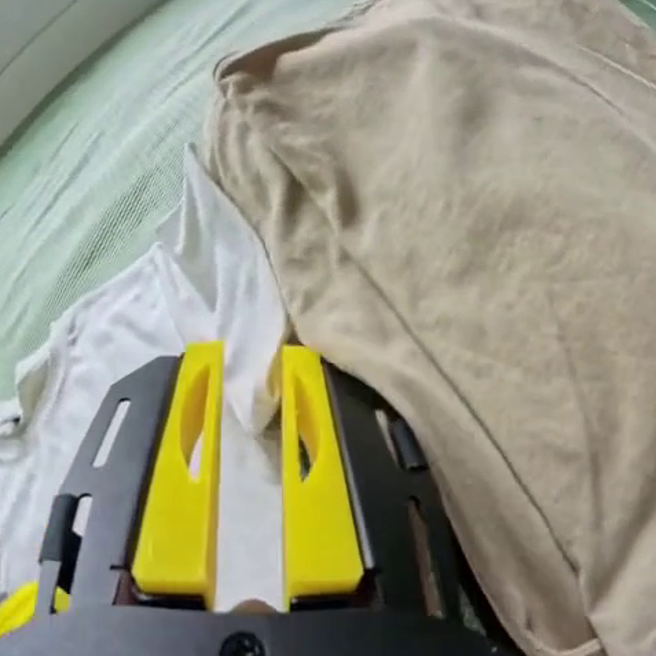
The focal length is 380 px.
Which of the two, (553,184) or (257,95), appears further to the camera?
(257,95)

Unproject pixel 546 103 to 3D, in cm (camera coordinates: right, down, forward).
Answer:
(9.6, -9.5, 13.9)

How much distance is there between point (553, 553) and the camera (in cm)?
9.9

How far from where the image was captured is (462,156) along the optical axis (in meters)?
0.141

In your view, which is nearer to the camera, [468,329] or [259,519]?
[468,329]

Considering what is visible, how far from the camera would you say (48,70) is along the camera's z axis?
93.1cm

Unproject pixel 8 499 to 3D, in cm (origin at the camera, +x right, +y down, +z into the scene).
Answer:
(-32.9, 17.8, 28.5)

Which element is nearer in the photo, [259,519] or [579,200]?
[579,200]

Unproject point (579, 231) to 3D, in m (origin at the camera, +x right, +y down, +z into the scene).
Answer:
(0.087, -0.034, 0.117)

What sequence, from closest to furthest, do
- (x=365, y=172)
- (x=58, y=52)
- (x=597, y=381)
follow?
(x=597, y=381)
(x=365, y=172)
(x=58, y=52)

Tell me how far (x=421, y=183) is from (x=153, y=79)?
68.6 centimetres

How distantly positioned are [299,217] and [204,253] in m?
0.115

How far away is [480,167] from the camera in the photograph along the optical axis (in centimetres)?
13.7

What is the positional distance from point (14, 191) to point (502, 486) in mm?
1025

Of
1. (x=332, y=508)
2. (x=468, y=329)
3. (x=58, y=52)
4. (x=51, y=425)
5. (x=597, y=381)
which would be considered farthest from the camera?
(x=58, y=52)

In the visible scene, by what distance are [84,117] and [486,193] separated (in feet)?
2.932

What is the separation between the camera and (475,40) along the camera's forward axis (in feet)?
0.498

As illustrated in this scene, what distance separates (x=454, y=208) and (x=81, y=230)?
1.489ft

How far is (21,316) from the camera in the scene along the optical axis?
395 mm

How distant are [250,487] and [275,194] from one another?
0.552 ft

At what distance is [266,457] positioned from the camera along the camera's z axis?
223mm

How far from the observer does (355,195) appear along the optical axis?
0.542ft

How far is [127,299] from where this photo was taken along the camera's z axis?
0.325 meters
